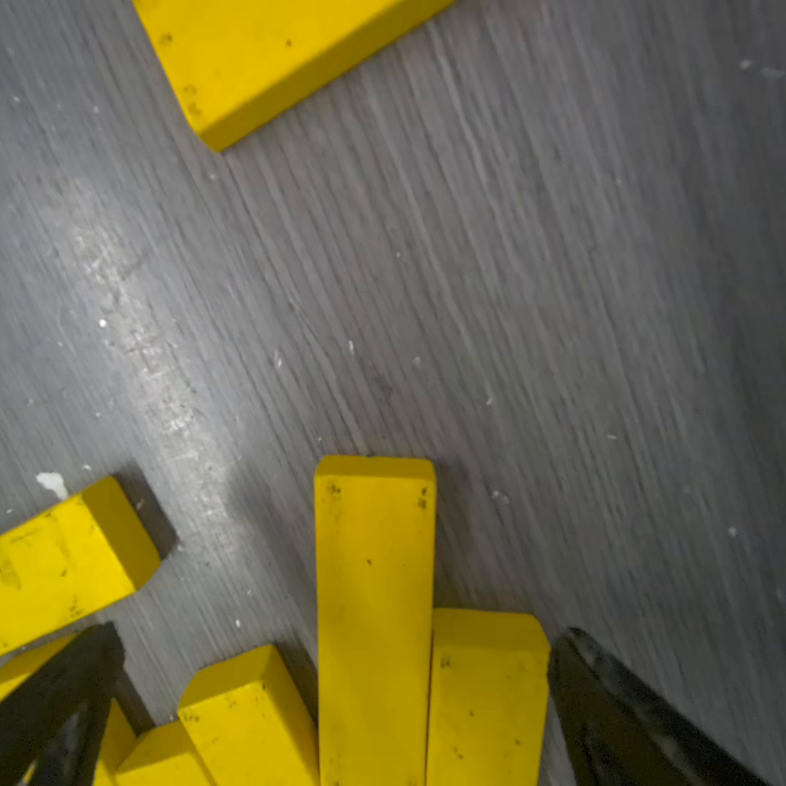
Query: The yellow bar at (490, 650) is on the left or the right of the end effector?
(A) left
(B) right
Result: (B) right
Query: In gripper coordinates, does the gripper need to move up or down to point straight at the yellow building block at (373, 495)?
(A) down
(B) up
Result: (B) up
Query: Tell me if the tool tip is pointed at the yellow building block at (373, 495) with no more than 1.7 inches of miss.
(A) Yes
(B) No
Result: (A) Yes
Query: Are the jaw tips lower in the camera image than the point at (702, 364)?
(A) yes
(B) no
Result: (A) yes
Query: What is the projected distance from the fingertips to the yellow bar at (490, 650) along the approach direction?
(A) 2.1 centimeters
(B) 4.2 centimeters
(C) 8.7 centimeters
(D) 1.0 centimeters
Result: (D) 1.0 centimeters
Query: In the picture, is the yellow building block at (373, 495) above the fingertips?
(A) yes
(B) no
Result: (A) yes
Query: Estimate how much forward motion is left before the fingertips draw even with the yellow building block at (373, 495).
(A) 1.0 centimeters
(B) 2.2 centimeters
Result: (B) 2.2 centimeters
